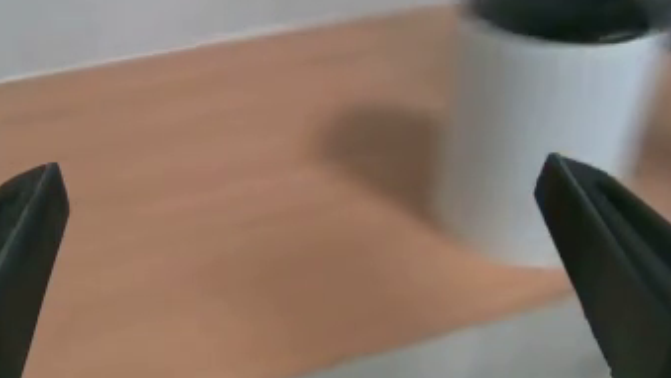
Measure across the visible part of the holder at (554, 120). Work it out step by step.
Real size ≈ 13.8 cm
Edges: (454, 105), (640, 133)
Apparent size = sqrt((640 - 454)^2 + (133 - 105)^2) = 188 px
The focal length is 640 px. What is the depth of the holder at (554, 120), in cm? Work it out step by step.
Distance from the camera = focal length * real size / apparent size = 640 * 13.8 / 188 = 47.0 cm
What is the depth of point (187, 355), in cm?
48.9
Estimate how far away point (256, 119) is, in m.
0.78
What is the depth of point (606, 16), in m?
0.47
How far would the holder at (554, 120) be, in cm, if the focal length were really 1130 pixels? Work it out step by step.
Distance from the camera = focal length * real size / apparent size = 1130 * 13.8 / 188 = 82.9 cm
